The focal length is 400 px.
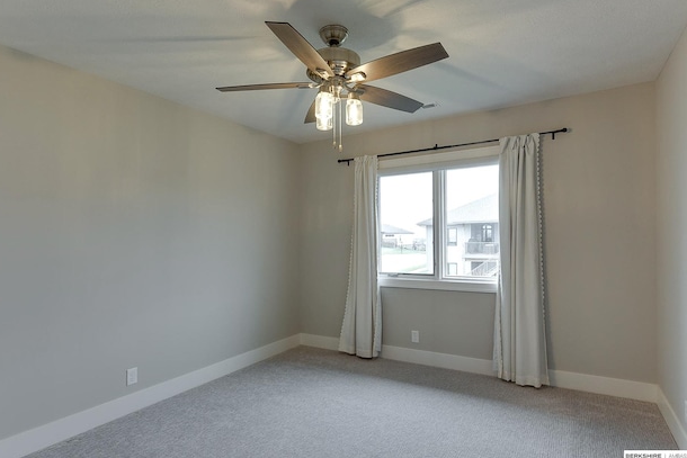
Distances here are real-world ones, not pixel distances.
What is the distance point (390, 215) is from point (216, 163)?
1.97m

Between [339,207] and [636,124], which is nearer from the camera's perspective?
[636,124]

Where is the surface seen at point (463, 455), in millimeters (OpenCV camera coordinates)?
(735, 1388, 2419)

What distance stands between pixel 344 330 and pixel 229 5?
135 inches

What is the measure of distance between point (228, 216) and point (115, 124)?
1313mm

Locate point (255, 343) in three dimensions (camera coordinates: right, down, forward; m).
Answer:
(-0.96, 1.25, 4.30)

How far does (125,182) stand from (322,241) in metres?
2.32

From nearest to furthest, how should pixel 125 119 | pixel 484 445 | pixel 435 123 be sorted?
1. pixel 484 445
2. pixel 125 119
3. pixel 435 123

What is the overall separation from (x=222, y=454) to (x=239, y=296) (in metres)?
1.84

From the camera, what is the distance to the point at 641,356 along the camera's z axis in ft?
10.5

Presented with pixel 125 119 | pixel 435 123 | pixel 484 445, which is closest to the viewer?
pixel 484 445

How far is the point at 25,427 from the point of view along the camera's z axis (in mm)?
2514

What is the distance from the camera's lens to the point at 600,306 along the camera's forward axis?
334cm

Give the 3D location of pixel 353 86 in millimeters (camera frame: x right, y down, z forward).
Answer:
(59, -889, 2472)

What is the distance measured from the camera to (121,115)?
3137 mm

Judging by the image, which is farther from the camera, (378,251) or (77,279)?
(378,251)

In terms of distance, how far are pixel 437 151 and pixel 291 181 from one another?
181cm

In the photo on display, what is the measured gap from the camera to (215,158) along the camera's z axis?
3.92 meters

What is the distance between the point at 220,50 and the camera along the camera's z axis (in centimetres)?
259

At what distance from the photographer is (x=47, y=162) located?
8.84 ft

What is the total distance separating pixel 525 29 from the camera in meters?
2.37

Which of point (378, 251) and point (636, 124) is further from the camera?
point (378, 251)

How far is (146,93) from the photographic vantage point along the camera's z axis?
131 inches
